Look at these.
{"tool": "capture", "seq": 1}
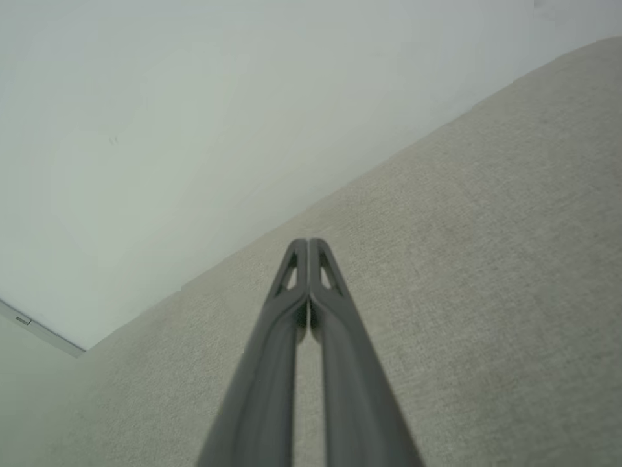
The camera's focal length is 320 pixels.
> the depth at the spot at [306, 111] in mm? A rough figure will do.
564 millimeters
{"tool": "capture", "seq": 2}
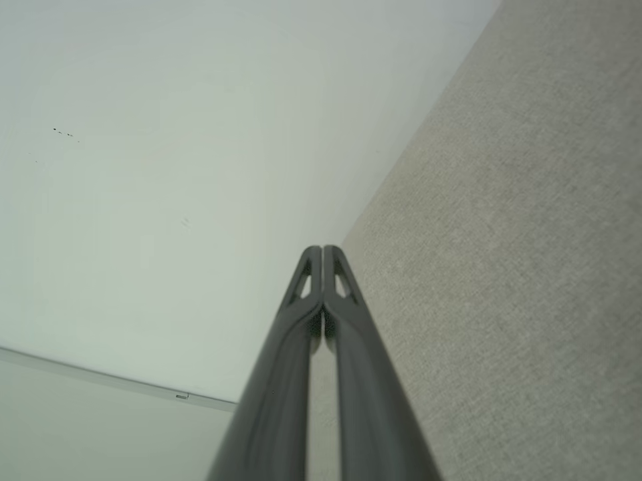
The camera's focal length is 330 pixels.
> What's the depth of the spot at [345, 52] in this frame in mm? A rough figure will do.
446 millimeters
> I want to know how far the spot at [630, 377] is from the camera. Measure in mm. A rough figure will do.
119 millimeters
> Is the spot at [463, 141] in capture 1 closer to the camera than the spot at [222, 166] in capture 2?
Yes
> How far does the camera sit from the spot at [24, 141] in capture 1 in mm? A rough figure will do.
593 millimeters
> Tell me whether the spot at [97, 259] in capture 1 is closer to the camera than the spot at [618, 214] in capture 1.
No
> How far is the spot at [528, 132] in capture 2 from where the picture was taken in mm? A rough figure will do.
206 millimeters
